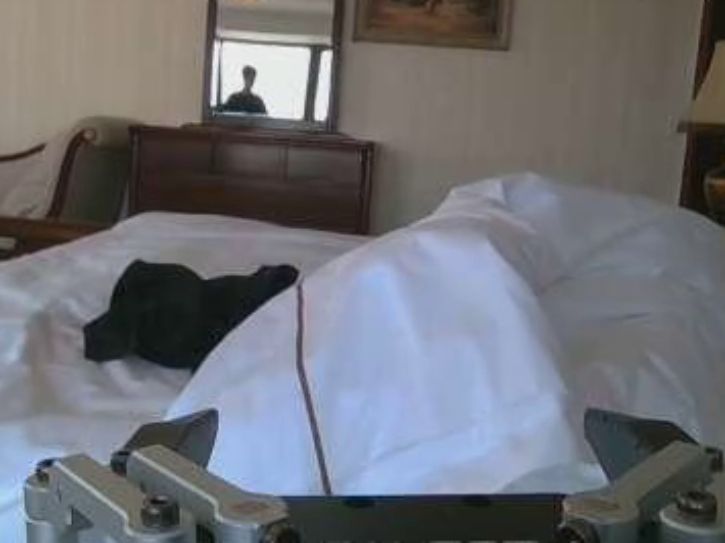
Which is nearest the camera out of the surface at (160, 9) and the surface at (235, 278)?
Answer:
the surface at (235, 278)
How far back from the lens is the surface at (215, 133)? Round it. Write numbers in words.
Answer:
twelve feet
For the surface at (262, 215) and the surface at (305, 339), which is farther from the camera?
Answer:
the surface at (262, 215)
